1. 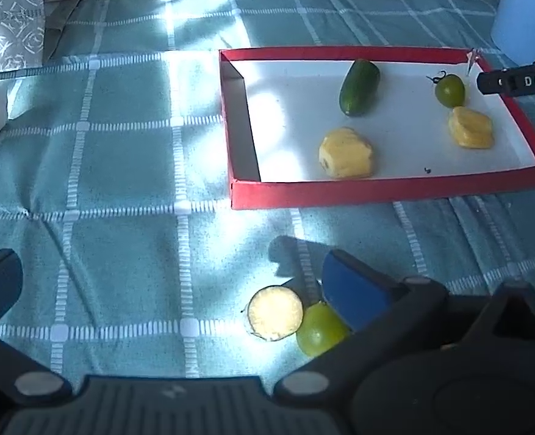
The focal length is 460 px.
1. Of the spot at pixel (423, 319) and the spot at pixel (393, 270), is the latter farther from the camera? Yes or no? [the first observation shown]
yes
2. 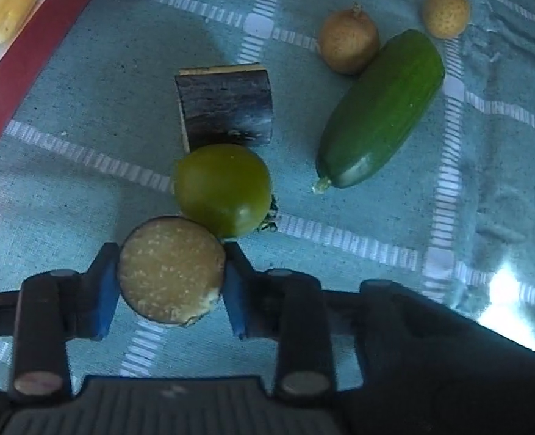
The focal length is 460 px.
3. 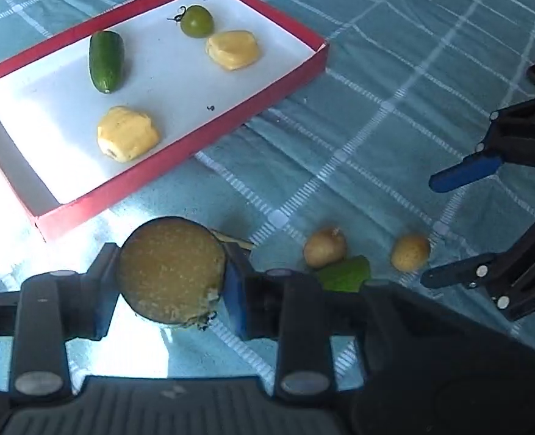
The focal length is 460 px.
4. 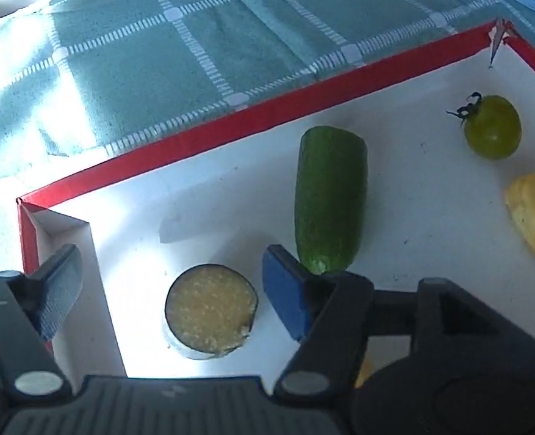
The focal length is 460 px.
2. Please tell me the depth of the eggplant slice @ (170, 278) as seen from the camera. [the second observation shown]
5.2 inches
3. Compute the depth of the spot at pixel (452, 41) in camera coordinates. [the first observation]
22.2 inches
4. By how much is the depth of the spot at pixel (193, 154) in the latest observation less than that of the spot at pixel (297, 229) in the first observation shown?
5.3 inches
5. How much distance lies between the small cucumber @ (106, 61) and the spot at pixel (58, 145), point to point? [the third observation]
3.5 inches
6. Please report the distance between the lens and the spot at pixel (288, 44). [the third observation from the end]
8.2 inches
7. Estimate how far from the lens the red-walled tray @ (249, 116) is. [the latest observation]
8.8 inches
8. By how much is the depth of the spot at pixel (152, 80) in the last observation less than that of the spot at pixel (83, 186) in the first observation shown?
3.2 inches
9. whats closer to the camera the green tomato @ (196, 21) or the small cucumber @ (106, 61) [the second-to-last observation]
the small cucumber
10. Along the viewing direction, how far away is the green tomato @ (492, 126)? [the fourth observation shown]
8.8 inches
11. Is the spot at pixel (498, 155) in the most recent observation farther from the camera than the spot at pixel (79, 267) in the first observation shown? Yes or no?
no
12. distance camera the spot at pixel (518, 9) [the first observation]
20.2 inches
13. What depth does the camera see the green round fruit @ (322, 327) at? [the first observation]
10.9 inches
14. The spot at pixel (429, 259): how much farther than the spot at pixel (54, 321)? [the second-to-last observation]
10.3 inches
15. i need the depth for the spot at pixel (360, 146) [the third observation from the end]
6.8 inches
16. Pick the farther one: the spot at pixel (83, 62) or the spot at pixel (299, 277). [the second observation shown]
the spot at pixel (83, 62)
